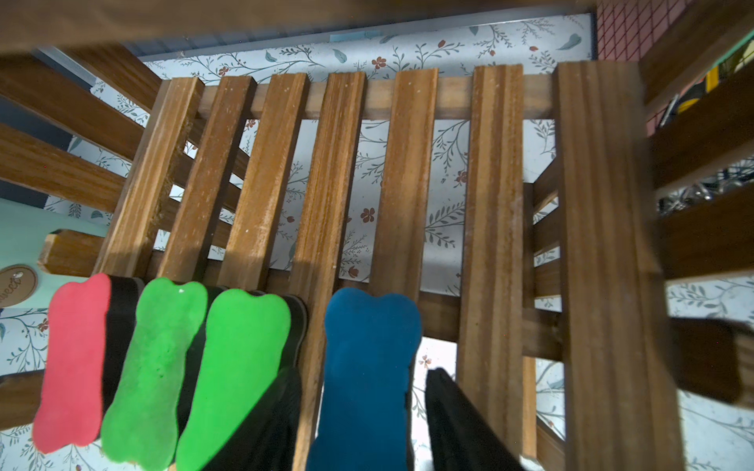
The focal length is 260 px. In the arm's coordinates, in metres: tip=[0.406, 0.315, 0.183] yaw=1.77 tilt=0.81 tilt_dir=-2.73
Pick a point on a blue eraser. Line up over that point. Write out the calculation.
Blue eraser: pixel (370, 346)
Where the gripper would land: (366, 381)
Gap right in the picture: about 0.003 m
Gap up in the picture: about 0.012 m
Picture right, in the arm's axes = (cos(yaw), sin(yaw)) = (cos(1.77), sin(1.77)) = (-0.198, 0.980)
Picture up, in the arm's axes = (-sin(yaw), cos(yaw)) = (-0.980, -0.198)
Move = gap right * picture right + gap up * picture up = 0.003 * (-0.198, 0.980) + 0.012 * (-0.980, -0.198) = (-0.012, 0.001) m
New position = tip + move = (0.406, 0.315) + (-0.012, 0.001) = (0.394, 0.316) m
Length of the move = sqrt((-0.012)^2 + 0.001^2) = 0.012 m
Lined up already (within 0.02 m)? 0.012 < 0.02, so yes
